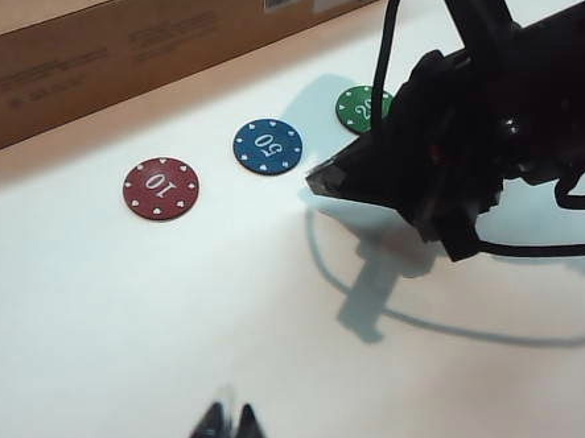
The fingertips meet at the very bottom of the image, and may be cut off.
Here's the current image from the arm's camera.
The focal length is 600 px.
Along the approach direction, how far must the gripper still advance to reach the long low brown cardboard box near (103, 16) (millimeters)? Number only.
235
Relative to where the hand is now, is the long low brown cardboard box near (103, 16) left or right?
left
